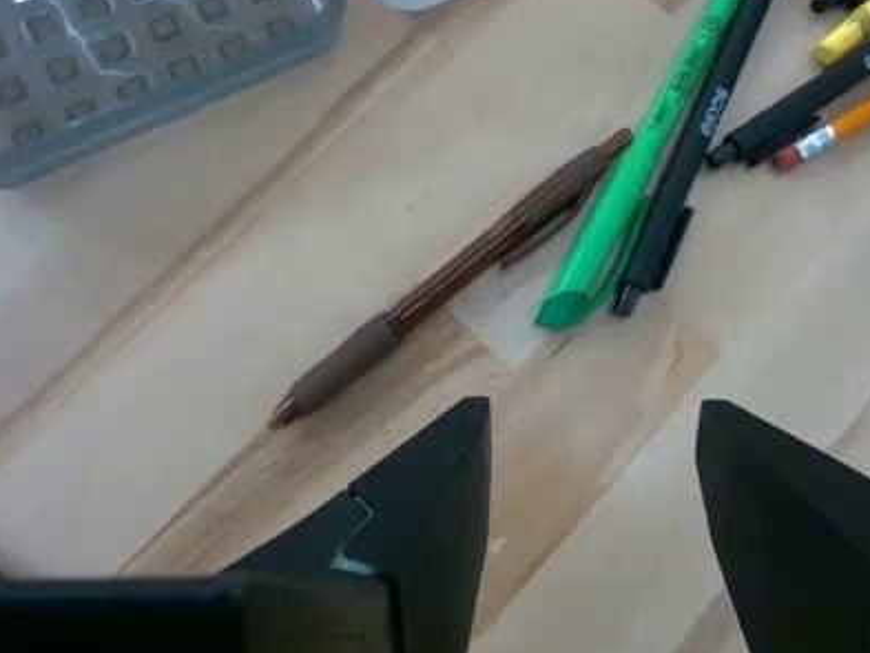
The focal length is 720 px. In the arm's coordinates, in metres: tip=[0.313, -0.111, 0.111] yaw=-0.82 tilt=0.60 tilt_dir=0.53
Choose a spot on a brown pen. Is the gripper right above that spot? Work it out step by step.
Brown pen: pixel (459, 277)
Going straight down, the gripper lands at: (512, 453)
Gap right in the image ≈ -0.017 m
Gap up in the image ≈ 0.054 m
Image right, in the arm's axes = (cos(yaw), sin(yaw)) = (cos(-0.82), sin(-0.82)) = (0.682, -0.731)
Image up, in the arm's axes = (-sin(yaw), cos(yaw)) = (0.731, 0.682)
Move = gap right · image right + gap up · image up = -0.017 · (0.682, -0.731) + 0.054 · (0.731, 0.682) = (0.028, 0.049) m
Goal = tip + move = (0.313, -0.111) + (0.028, 0.049) = (0.341, -0.062) m
Length of the move = √(0.028² + 0.049²) = 0.056 m
Lined up (within 0.02 m)? 0.056 ≥ 0.02, so no
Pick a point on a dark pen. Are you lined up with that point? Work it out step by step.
Dark pen: pixel (705, 120)
Going straight down, the gripper lands at: (512, 453)
Gap right in the image ≈ 0.063 m
Gap up in the image ≈ 0.107 m
Image right, in the arm's axes = (cos(yaw), sin(yaw)) = (cos(-0.82), sin(-0.82)) = (0.682, -0.731)
Image up, in the arm's axes = (-sin(yaw), cos(yaw)) = (0.731, 0.682)
Move = gap right · image right + gap up · image up = 0.063 · (0.682, -0.731) + 0.107 · (0.731, 0.682) = (0.121, 0.027) m
Goal = tip + move = (0.313, -0.111) + (0.121, 0.027) = (0.434, -0.084) m
Length of the move = √(0.121² + 0.027²) = 0.124 m
Lined up (within 0.02 m)? 0.124 ≥ 0.02, so no
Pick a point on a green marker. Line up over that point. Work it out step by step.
Green marker: pixel (647, 151)
Going straight down, the gripper lands at: (512, 453)
Gap right in the image ≈ 0.043 m
Gap up in the image ≈ 0.096 m
Image right, in the arm's axes = (cos(yaw), sin(yaw)) = (cos(-0.82), sin(-0.82)) = (0.682, -0.731)
Image up, in the arm's axes = (-sin(yaw), cos(yaw)) = (0.731, 0.682)
Move = gap right · image right + gap up · image up = 0.043 · (0.682, -0.731) + 0.096 · (0.731, 0.682) = (0.100, 0.034) m
Goal = tip + move = (0.313, -0.111) + (0.100, 0.034) = (0.413, -0.077) m
Length of the move = √(0.100² + 0.034²) = 0.106 m
Lined up to begin with (within 0.02 m)? 0.106 ≥ 0.02, so no
